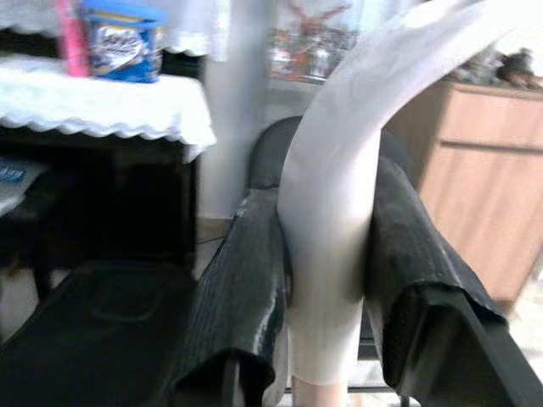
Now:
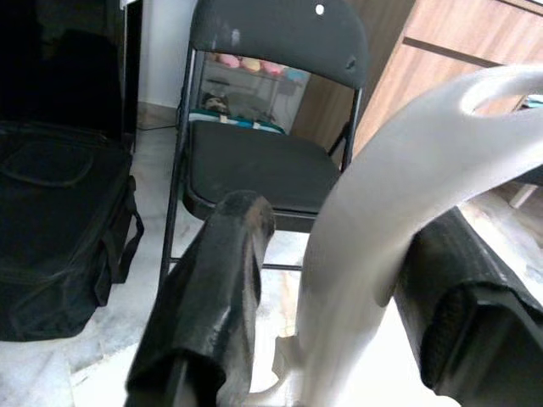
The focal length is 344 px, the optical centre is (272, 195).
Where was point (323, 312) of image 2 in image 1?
on the gripper
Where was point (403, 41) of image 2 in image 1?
[441, 145]
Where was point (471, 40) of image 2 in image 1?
[509, 133]
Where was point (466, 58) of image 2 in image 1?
[507, 150]
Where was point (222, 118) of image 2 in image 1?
hidden
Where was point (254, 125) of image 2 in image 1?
hidden
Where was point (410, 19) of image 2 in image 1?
[443, 127]
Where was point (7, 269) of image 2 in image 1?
out of view
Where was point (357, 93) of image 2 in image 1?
hidden
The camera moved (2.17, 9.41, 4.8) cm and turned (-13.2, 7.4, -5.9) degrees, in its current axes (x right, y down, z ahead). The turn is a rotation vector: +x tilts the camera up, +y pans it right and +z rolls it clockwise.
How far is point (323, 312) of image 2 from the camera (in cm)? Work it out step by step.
Same point in image 1: it moves with the camera, so can't triangulate
Estimated depth ≈ 8.5 cm
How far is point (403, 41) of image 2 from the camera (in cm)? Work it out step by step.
Same point in image 1: (441, 145)
Lens distortion: small
Corrected for the turn = (441, 145) rotated by (13.2, -7.4, 5.9) degrees = (405, 81)
Shift in y = 81 - 41 = 40 px
Pixels from centre = 81 - 195 = -114 px
Depth = (focal length * move down - pixels from centre * move ahead) / shift = (344 * 9.41 - (-114) * 4.8) / 40 = (3237.04 - (-547.2)) / 40 = 3784.24 / 40 = 94.6 cm
